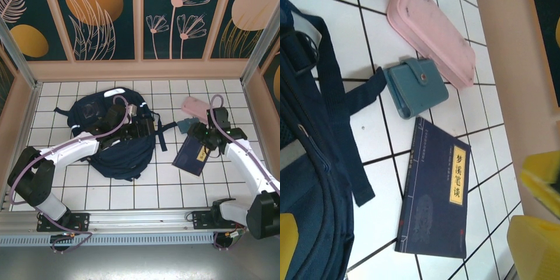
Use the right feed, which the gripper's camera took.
The wallet at x=417, y=86 within 20 centimeters of the fingers' ends? Return a boolean. False
What's the straight-line gap from fingertip to the loose strap at x=339, y=117, in cm? My estimate: 17.2 centimeters.
